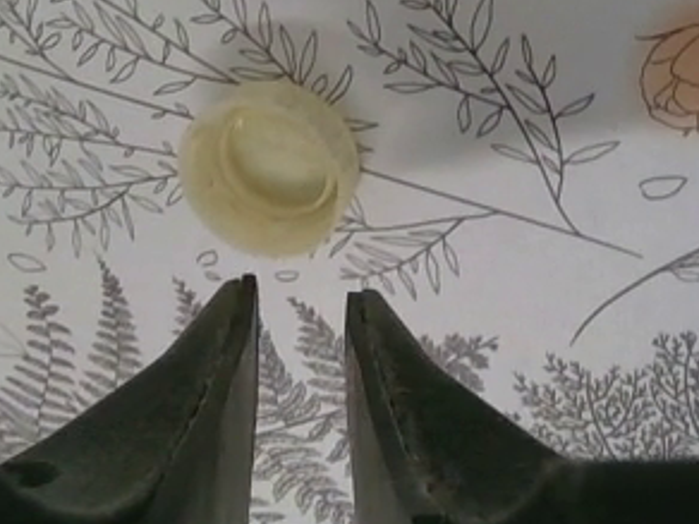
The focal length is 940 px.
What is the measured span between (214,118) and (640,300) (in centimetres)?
8.0

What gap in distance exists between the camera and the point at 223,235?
0.592ft

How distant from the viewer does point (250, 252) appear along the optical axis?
18.0 cm

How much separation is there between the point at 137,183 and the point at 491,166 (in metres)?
0.07

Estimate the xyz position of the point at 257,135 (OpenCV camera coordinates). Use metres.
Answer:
(-0.017, -0.023, 0.168)

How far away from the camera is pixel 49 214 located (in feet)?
0.64

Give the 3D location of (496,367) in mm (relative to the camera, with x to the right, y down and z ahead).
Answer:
(27, 19, 179)

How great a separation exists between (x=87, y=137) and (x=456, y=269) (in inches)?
2.96

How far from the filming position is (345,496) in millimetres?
213

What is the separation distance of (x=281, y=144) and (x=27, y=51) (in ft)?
0.17

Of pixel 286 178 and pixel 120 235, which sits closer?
pixel 286 178

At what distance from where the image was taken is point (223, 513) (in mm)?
86

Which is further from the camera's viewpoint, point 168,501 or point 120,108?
point 120,108

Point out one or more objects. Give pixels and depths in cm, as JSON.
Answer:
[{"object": "pale round bottle cap", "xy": [271, 168], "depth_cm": 17.1}]

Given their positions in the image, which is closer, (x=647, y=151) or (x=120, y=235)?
(x=647, y=151)

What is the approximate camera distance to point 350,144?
0.16m

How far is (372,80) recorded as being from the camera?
0.508 feet

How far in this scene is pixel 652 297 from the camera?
0.16m
